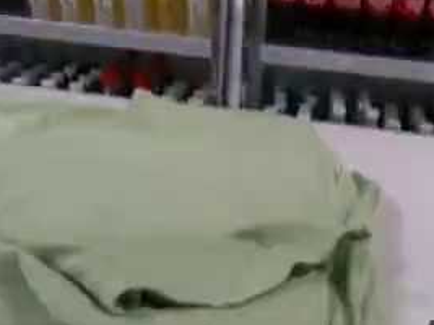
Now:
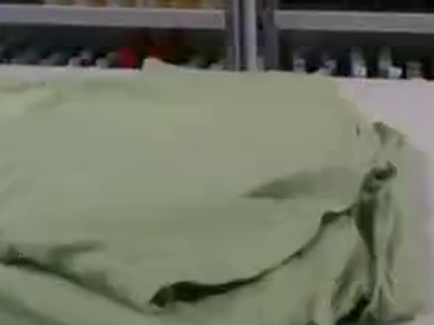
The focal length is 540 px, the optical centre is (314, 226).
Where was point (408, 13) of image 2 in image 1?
[389, 60]
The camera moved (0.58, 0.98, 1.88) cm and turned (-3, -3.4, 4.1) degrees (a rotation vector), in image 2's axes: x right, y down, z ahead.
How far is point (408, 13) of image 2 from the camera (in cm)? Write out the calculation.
Same point in image 1: (389, 60)
Lens distortion: small
Corrected for the turn = (389, 60) rotated by (3, 3.4, -4.1) degrees = (410, 20)
Parallax in y = 20 − 13 = 7 px, too small to triangulate
Estimated depth ≈ 117.0 cm
